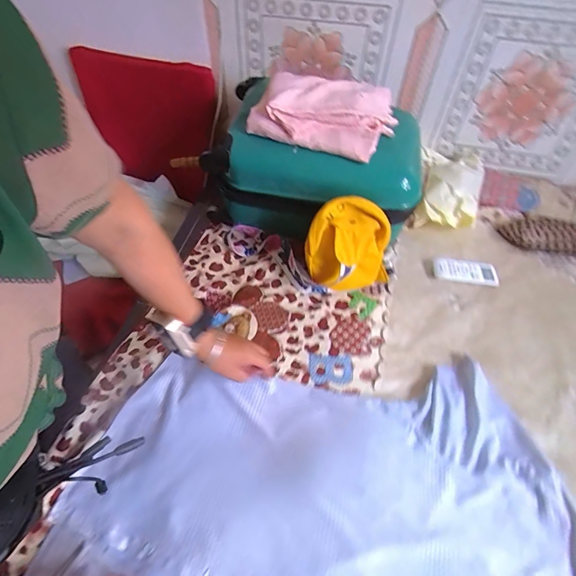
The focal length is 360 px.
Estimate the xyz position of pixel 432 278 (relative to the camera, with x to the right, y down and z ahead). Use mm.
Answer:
(299, -19, 744)

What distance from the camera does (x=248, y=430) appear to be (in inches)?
21.43

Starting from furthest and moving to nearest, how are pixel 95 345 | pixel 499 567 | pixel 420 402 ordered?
pixel 95 345
pixel 420 402
pixel 499 567

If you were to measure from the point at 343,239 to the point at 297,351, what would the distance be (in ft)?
0.70

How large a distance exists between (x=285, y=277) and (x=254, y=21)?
0.57 metres

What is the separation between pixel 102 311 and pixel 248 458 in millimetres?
777

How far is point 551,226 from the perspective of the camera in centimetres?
79.7

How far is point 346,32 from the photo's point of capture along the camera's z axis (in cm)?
78.4

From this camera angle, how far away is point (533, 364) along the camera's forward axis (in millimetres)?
640

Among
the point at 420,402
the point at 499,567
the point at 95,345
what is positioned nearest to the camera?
the point at 499,567

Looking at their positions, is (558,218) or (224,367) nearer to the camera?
(224,367)

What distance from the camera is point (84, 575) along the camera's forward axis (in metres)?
0.44

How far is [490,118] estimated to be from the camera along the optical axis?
2.842ft

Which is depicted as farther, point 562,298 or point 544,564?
point 562,298

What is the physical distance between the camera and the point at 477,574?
450mm

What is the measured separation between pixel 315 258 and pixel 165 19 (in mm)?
659

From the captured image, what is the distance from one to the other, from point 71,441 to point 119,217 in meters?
0.37

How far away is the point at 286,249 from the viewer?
2.512 ft

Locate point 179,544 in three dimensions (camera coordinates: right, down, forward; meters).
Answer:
(-0.136, 0.320, 0.450)

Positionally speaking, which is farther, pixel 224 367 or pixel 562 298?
pixel 562 298

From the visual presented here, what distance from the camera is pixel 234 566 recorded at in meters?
0.43

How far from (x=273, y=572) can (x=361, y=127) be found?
2.223 ft

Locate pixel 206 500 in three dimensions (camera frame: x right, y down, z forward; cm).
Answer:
(-11.0, 28.4, 48.2)
